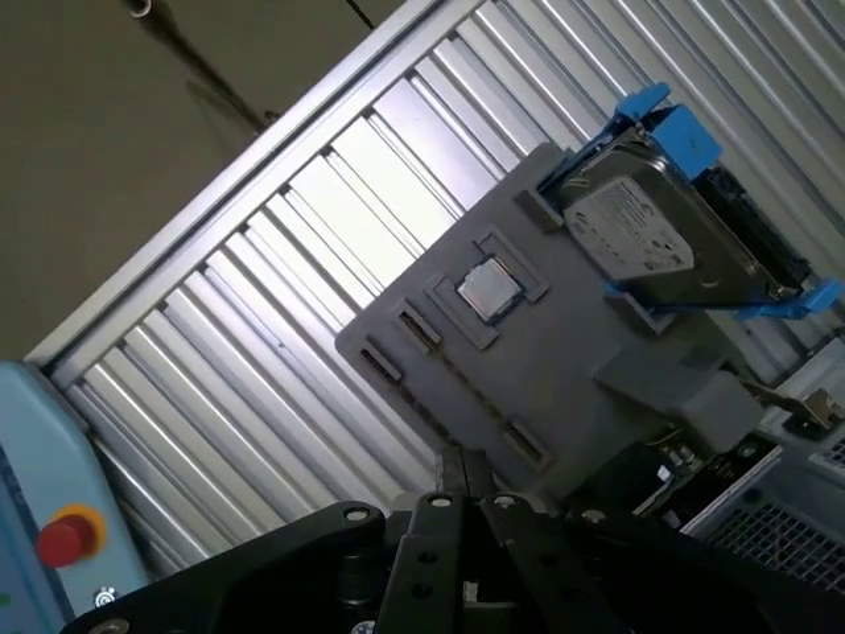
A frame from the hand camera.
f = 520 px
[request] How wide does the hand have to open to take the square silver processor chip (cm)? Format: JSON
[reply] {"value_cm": 4}
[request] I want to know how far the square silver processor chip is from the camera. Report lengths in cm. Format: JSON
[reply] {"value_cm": 35}
